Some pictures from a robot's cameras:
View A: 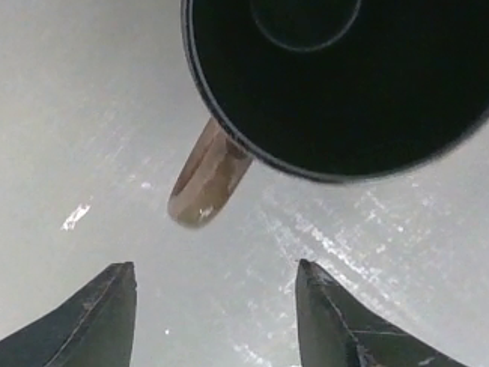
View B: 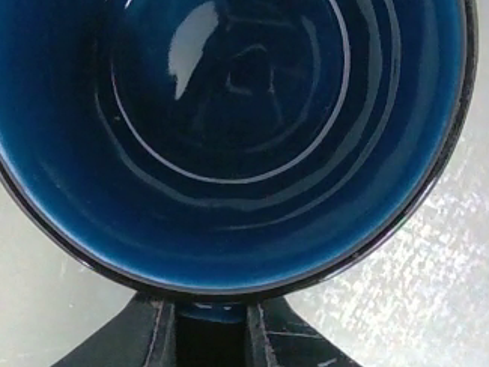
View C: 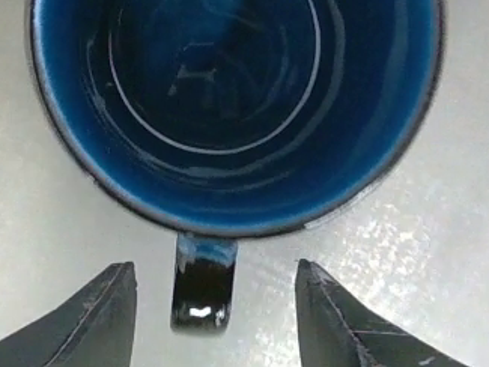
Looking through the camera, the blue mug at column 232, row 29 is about 18 cm away.
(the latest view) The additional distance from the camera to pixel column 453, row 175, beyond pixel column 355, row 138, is 8 cm.
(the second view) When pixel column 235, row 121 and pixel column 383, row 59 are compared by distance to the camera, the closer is pixel column 383, row 59.
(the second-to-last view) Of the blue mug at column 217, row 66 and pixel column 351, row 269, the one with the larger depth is pixel column 351, row 269.
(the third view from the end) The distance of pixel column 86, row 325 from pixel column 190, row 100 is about 12 cm.
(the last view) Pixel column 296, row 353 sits 23 cm from the camera.
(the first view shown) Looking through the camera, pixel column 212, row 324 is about 23 cm away.
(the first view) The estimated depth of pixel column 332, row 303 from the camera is 11 cm.
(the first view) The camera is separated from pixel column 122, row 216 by 22 cm.
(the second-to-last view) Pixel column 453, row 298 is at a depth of 22 cm.
